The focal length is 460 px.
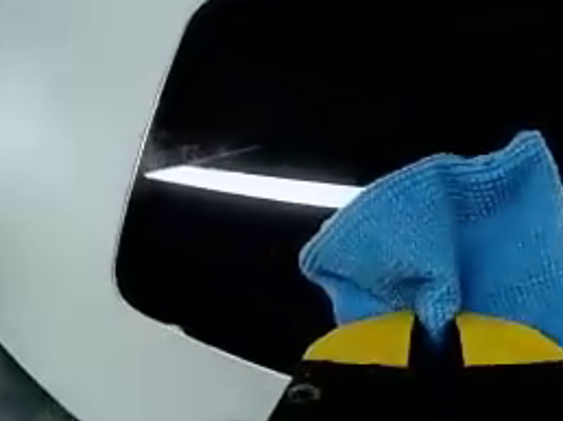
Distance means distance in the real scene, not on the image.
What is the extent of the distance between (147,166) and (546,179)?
0.174 m

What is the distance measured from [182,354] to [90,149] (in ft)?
0.432

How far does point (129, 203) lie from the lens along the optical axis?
21.8cm

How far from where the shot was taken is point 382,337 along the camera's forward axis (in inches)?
3.85

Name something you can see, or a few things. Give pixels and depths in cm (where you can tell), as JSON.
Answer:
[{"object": "blue cleaning cloth", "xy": [461, 232], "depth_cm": 11.2}, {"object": "dark rectangular mirror", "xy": [404, 125]}]

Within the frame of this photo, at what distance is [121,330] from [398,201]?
161 millimetres

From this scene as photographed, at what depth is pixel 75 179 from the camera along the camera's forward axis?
25.6cm

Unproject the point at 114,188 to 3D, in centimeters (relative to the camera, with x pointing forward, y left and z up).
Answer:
(23.4, 8.9, 0.8)

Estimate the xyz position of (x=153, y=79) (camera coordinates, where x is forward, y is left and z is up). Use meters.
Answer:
(0.238, 0.072, 0.066)

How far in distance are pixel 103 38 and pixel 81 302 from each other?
166mm

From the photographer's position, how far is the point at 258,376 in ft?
0.558

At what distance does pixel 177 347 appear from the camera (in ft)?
0.631

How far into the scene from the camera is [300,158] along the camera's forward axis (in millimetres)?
172

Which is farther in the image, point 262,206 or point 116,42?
point 116,42

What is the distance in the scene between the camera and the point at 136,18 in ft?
0.868

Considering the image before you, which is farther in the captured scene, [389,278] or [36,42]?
[36,42]

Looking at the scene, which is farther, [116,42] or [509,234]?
[116,42]

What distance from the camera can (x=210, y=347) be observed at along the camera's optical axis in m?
0.183
